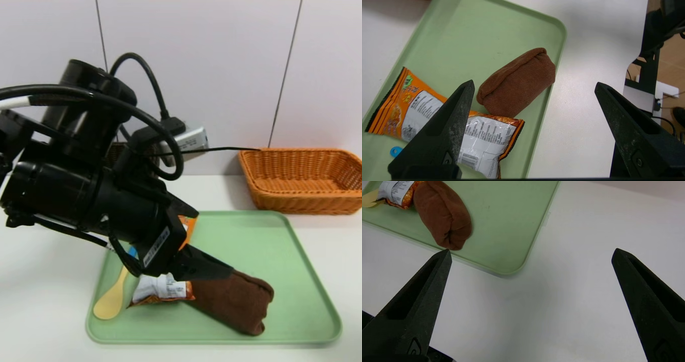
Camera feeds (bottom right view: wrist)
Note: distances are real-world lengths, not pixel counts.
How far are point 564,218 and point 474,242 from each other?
0.528ft

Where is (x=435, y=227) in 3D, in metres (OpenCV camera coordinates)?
(-0.133, -0.067, 0.311)

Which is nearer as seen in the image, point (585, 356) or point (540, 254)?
point (585, 356)

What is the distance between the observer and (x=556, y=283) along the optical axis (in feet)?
1.092

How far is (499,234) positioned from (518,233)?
3.4cm

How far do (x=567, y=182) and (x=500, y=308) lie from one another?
0.258 metres

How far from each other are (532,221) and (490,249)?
8.8 centimetres

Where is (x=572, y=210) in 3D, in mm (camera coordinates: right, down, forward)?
(85, -107, 368)

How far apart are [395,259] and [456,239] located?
132mm

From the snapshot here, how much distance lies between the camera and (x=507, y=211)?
377mm

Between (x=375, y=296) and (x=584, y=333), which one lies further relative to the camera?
(x=375, y=296)

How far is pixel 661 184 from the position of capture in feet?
1.208

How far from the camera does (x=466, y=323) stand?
326 millimetres

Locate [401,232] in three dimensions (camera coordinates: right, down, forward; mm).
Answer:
(-230, -73, 383)

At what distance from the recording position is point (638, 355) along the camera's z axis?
0.294 meters

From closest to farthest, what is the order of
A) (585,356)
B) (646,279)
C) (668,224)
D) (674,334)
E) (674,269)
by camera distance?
(674,334) < (646,279) < (585,356) < (674,269) < (668,224)

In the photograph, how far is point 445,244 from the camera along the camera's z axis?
338 mm

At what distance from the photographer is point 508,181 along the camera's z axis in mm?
397

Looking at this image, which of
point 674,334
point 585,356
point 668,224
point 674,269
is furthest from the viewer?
point 668,224

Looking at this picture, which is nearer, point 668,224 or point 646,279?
point 646,279

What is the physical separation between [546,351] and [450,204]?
26.4cm

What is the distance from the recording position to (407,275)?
0.359 m

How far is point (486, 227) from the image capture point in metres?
0.371
